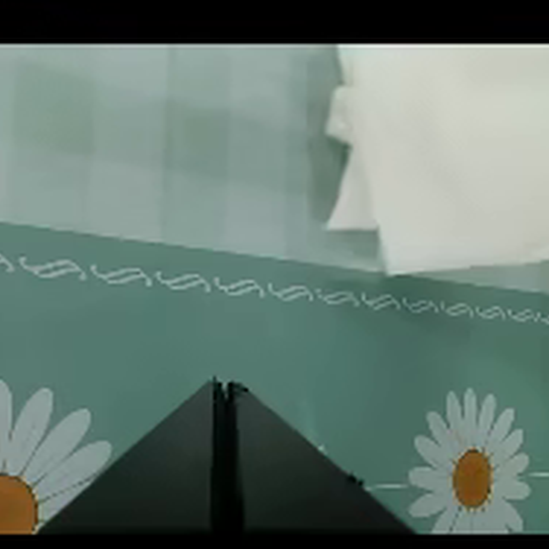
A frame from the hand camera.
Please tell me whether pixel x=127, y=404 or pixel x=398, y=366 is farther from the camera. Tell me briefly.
Pixel x=398, y=366.
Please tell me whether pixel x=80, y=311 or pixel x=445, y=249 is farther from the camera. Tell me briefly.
Pixel x=445, y=249.
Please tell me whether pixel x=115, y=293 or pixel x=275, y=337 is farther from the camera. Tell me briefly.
Pixel x=275, y=337.
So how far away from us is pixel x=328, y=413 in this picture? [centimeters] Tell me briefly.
Approximately 41.1 centimeters.
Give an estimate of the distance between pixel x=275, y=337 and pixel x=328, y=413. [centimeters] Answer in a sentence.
That's roughly 5.8 centimeters.
